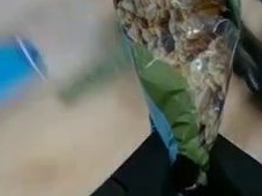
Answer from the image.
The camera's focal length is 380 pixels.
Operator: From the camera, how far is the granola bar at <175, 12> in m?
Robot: 0.093 m
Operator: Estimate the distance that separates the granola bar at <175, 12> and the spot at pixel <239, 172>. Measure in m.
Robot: 0.042 m
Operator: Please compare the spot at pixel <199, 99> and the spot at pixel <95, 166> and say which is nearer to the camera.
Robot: The spot at pixel <199, 99>
